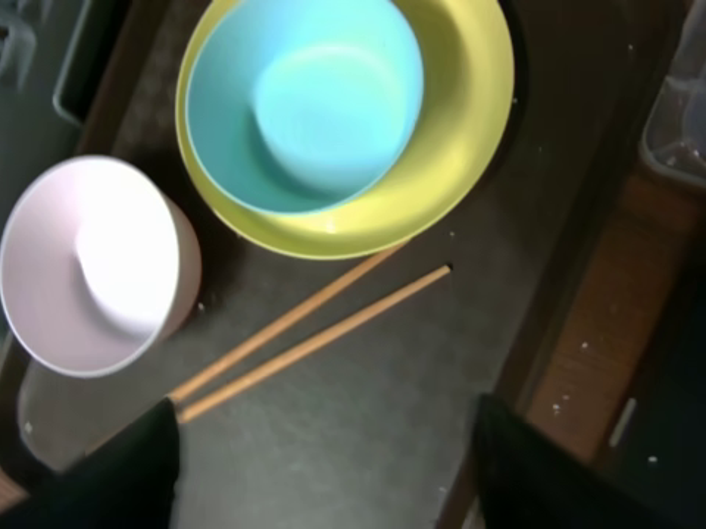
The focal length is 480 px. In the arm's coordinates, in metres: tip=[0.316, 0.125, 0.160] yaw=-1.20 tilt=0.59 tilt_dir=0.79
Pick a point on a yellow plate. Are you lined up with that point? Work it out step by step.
Yellow plate: at (459, 27)
Spot straight below the gripper: (399, 359)
Gap right in the image ≈ 0.035 m
Gap up in the image ≈ 0.172 m
Image right, in the arm's axes = (cos(yaw), sin(yaw)) = (cos(-1.20), sin(-1.20)) = (0.362, -0.932)
Image up, in the arm's axes = (-sin(yaw), cos(yaw)) = (0.932, 0.362)
Move = gap right · image right + gap up · image up = 0.035 · (0.362, -0.932) + 0.172 · (0.932, 0.362) = (0.173, 0.030) m
Goal = tip + move = (0.316, 0.125) + (0.173, 0.030) = (0.489, 0.155) m
Distance to move = √(0.173² + 0.030²) = 0.176 m
Lined up (within 0.02 m)? 0.176 ≥ 0.02, so no
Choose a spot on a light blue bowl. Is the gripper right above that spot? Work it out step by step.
Light blue bowl: at (306, 88)
Spot straight below the gripper: (399, 359)
Gap right in the image ≈ -0.050 m
Gap up in the image ≈ 0.153 m
Image right, in the arm's axes = (cos(yaw), sin(yaw)) = (cos(-1.20), sin(-1.20)) = (0.362, -0.932)
Image up, in the arm's axes = (-sin(yaw), cos(yaw)) = (0.932, 0.362)
Move = gap right · image right + gap up · image up = -0.050 · (0.362, -0.932) + 0.153 · (0.932, 0.362) = (0.124, 0.102) m
Goal = tip + move = (0.316, 0.125) + (0.124, 0.102) = (0.440, 0.227) m
Distance to move = √(0.124² + 0.102²) = 0.161 m
Lined up (within 0.02 m)? 0.161 ≥ 0.02, so no
